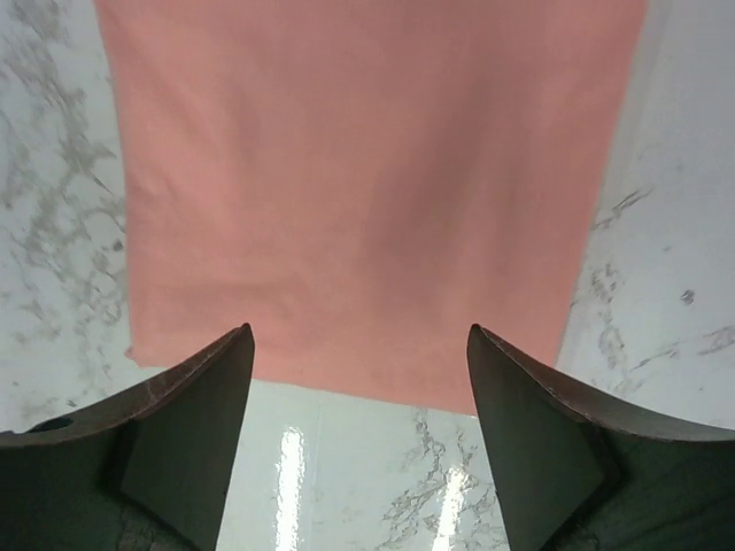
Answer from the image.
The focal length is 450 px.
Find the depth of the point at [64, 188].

0.255 m

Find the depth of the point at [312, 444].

0.278 m

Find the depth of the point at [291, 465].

0.286 m

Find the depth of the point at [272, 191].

0.229 m

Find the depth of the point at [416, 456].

0.267 m

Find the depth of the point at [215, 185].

0.233 m

